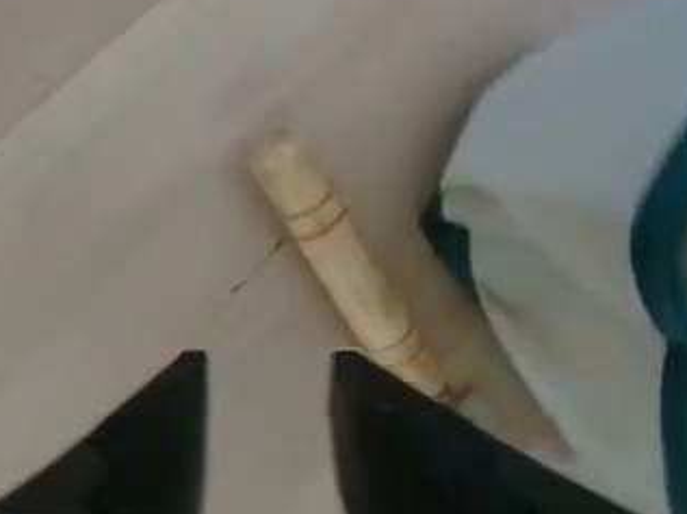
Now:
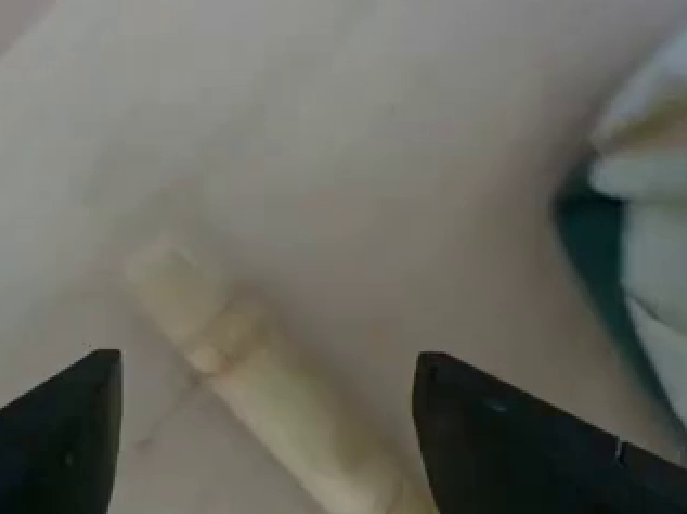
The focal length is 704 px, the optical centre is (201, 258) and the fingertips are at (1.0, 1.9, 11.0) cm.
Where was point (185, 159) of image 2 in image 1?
[297, 84]
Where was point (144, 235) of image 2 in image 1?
[263, 134]
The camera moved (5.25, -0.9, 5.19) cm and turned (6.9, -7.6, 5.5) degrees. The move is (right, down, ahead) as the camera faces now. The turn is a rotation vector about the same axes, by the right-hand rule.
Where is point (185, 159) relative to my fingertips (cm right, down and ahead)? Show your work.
In image 1: (297, 84)
Lens distortion: small
Without the rotation = (297, 84) rotated by (-6.9, 7.6, -5.5) degrees = (378, 156)
Disparity in x = 378 − 185 = 193 px
Pixels from centre = 378 − 201 = 177 px
Depth = (focal length × move right − pixels from centre × move ahead) / disparity = (704 × 5.25 − 177 × 5.19) / 193 = (3696 − 918.63) / 193 = 2777.37 / 193 = 14.4 cm
Right of the camera = (x − centre x) × depth / focal length = (185 − 201) × 14.4 / 704 = -0.3 cm
Down from the camera = (y − centre y) × depth / focal length = (159 − 258) × 14.4 / 704 = -2.0 cm
Offset = (right, down, depth) − fingertips = (-0.3, -2.0, 14.4) − (1.0, 1.9, 11.0) = (-1.3, -3.9, 3.4) cm
Is that point where the fingertips would close? no
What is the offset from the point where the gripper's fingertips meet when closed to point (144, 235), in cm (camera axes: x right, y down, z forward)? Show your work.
In image 1: (263, 134)
Lens distortion: small
Without the rotation = (263, 134) rotated by (-6.9, 7.6, -5.5) degrees = (349, 209)
Disparity in x = 349 − 144 = 205 px
Pixels from centre = 349 − 201 = 148 px
Depth = (focal length × move right − pixels from centre × move ahead) / disparity = (704 × 5.25 − 148 × 5.19) / 205 = (3696 − 768.12) / 205 = 2927.88 / 205 = 14.3 cm
Right of the camera = (x − centre x) × depth / focal length = (144 − 201) × 14.3 / 704 = -1.2 cm
Down from the camera = (y − centre y) × depth / focal length = (235 − 258) × 14.3 / 704 = -0.5 cm
Offset = (right, down, depth) − fingertips = (-1.2, -0.5, 14.3) − (1.0, 1.9, 11.0) = (-2.2, -2.4, 3.3) cm
Is that point where the fingertips would close? no
